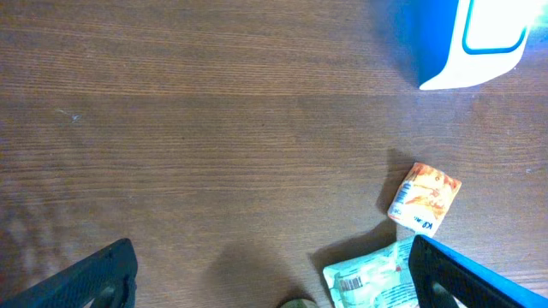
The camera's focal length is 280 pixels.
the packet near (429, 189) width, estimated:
6.2 centimeters
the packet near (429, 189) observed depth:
32.0 centimeters
